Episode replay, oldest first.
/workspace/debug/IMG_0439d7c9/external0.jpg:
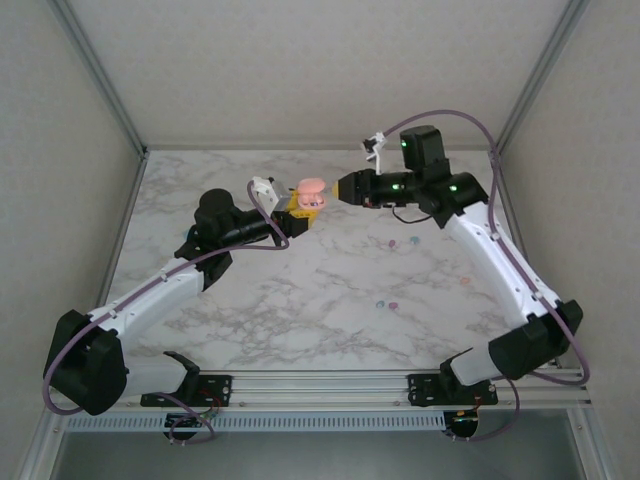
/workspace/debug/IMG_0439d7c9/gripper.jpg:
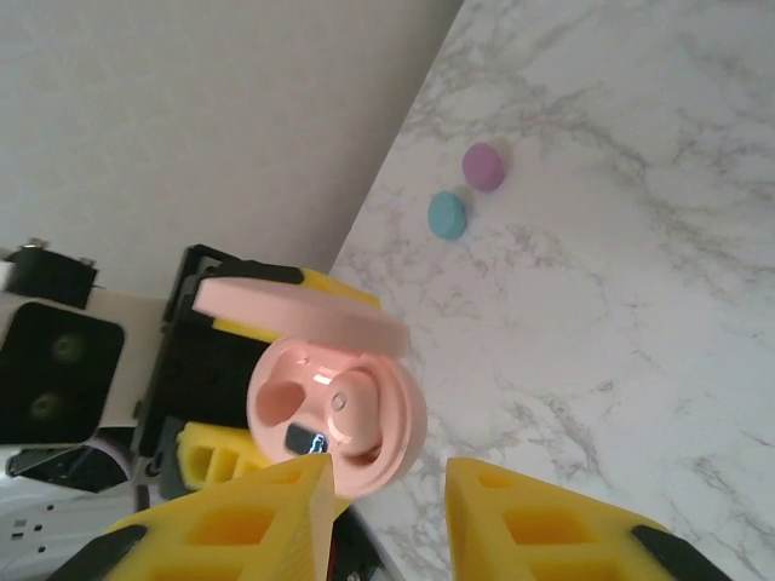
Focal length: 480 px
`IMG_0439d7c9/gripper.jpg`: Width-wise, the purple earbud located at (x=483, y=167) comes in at 44 mm.
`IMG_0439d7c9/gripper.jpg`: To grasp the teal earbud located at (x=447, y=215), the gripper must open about 47 mm.
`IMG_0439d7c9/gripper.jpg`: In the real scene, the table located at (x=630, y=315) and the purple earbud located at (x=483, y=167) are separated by 234 mm, point to point.
